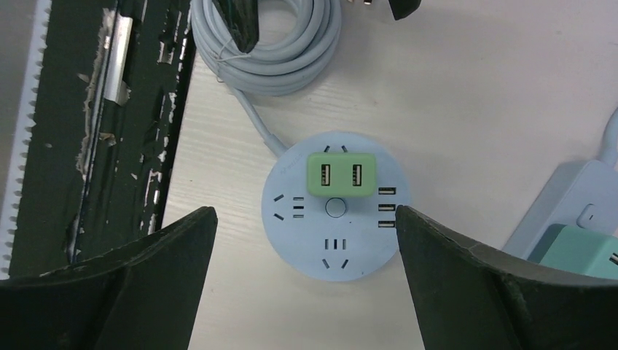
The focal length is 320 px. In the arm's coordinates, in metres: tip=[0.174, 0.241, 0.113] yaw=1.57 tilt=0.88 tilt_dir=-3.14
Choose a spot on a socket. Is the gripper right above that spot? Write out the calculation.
Socket: pixel (331, 237)
Spot straight below the gripper: (306, 199)
Gap right in the image ≈ 0.018 m
Gap up in the image ≈ -0.027 m
Image right, in the arm's axes = (cos(yaw), sin(yaw)) = (cos(1.57), sin(1.57)) = (0.001, 1.000)
Image up, in the arm's axes = (-sin(yaw), cos(yaw)) = (-1.000, 0.001)
Move = gap right × image right + gap up × image up = 0.018 × (0.001, 1.000) + (-0.027) × (-1.000, 0.001) = (0.027, 0.018) m
Target = tip + move = (0.174, 0.241) + (0.027, 0.018) = (0.201, 0.259) m
Length of the move = √(0.027² + 0.018²) = 0.032 m
Lined up (within 0.02 m)? 0.032 ≥ 0.02, so no
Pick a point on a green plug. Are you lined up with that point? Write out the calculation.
Green plug: pixel (342, 170)
Spot straight below the gripper: (306, 199)
Gap right in the image ≈ 0.021 m
Gap up in the image ≈ 0.020 m
Image right, in the arm's axes = (cos(yaw), sin(yaw)) = (cos(1.57), sin(1.57)) = (0.001, 1.000)
Image up, in the arm's axes = (-sin(yaw), cos(yaw)) = (-1.000, 0.001)
Move = gap right × image right + gap up × image up = 0.021 × (0.001, 1.000) + 0.020 × (-1.000, 0.001) = (-0.020, 0.021) m
Target = tip + move = (0.174, 0.241) + (-0.020, 0.021) = (0.154, 0.262) m
Length of the move = √((-0.020)² + 0.021²) = 0.029 m
Lined up (within 0.02 m)? 0.029 ≥ 0.02, so no
